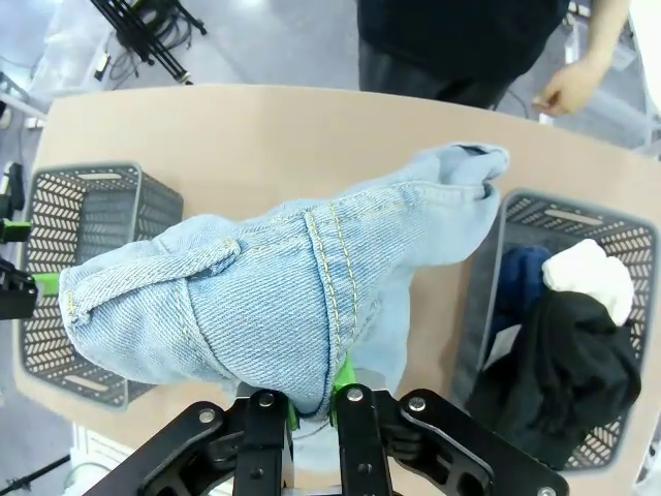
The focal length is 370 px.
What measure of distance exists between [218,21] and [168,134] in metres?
1.373

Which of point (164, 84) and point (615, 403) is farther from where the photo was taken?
point (164, 84)

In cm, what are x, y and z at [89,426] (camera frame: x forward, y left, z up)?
(51.4, 42.0, -29.6)

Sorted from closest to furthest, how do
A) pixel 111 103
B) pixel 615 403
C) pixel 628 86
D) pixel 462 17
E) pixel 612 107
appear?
1. pixel 615 403
2. pixel 462 17
3. pixel 111 103
4. pixel 612 107
5. pixel 628 86

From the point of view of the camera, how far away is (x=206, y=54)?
4.858ft

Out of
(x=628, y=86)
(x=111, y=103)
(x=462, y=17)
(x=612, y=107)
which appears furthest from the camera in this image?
(x=628, y=86)

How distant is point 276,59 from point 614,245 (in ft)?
4.786

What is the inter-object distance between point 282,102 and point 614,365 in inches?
20.54

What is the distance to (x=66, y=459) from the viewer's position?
1292mm

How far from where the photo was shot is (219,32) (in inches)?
58.39

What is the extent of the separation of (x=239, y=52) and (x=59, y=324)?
1.408 meters

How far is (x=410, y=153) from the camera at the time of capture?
18.99 inches

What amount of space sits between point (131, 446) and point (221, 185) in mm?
449

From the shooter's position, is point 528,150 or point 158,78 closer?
point 528,150

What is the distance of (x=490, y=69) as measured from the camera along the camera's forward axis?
52.6cm

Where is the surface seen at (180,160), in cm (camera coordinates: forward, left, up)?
(51.9, 22.3, 14.4)

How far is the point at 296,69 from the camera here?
142.8 cm

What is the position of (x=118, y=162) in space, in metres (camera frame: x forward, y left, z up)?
(0.394, 0.255, 0.114)

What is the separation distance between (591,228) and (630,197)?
15.0cm

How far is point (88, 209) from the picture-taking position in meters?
0.529

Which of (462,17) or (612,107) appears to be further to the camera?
(612,107)

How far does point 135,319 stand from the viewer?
10.5 cm

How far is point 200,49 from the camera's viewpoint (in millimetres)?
1487
